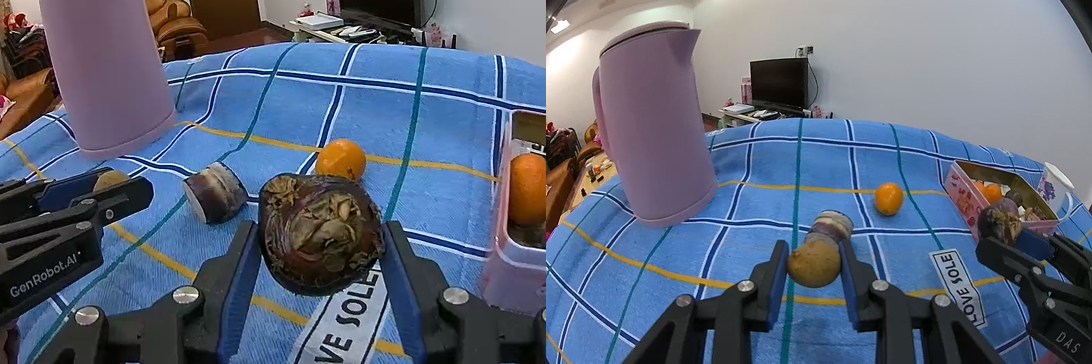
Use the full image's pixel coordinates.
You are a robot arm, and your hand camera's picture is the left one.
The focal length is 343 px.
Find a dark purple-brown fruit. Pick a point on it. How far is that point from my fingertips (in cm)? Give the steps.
Where the fingertips would meet: pixel (321, 237), depth ≈ 12.9 cm
Dark purple-brown fruit: pixel (320, 238), depth ≈ 10.3 cm
Forward = object depth − fingertip depth = 10.3 − 12.9 = -2.6 cm
Right of the fingertips ≈ -0.1 cm
Down from the fingertips ≈ -0.7 cm
Total distance = √(forward² + right² + down²) = √((-2.6)² + (-0.1)² + (-0.7)²) = 2.7 cm
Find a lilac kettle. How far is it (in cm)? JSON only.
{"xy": [107, 59], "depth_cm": 30.0}
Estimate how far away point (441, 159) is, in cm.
27.1
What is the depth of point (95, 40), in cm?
28.4
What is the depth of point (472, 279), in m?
0.175
